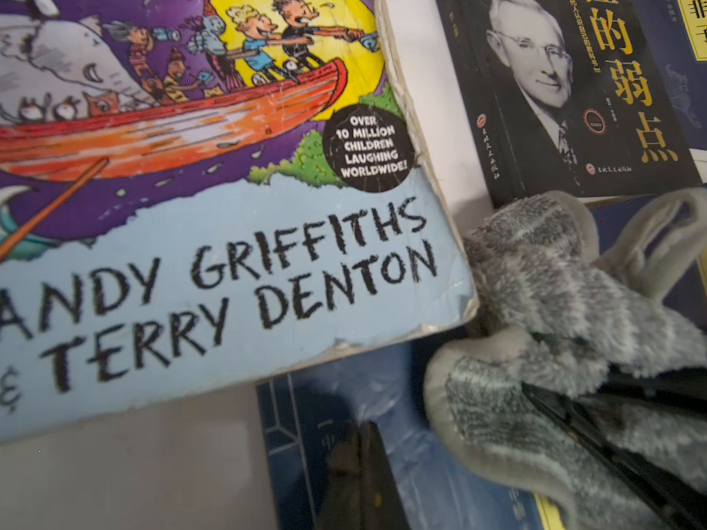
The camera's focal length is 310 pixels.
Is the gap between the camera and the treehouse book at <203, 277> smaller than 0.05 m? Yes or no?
No

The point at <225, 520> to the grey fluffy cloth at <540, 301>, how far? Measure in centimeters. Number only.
11.0

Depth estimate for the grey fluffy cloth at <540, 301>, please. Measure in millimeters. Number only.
90

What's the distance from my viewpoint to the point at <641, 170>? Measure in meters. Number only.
0.176

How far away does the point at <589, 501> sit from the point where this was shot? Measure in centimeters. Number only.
9.8

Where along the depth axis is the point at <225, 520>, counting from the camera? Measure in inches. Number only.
3.6

